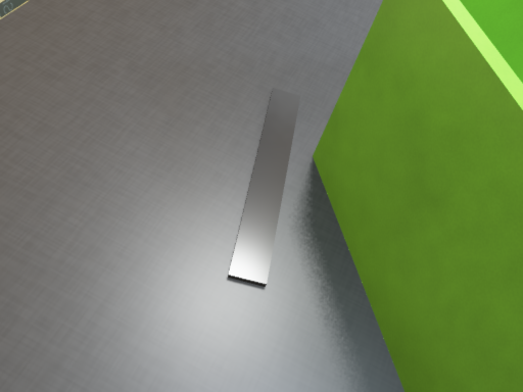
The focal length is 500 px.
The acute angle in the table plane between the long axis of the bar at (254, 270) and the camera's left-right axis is 80°.
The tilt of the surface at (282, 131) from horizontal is 0°.
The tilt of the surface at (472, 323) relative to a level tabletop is 90°.
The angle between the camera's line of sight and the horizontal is 52°.
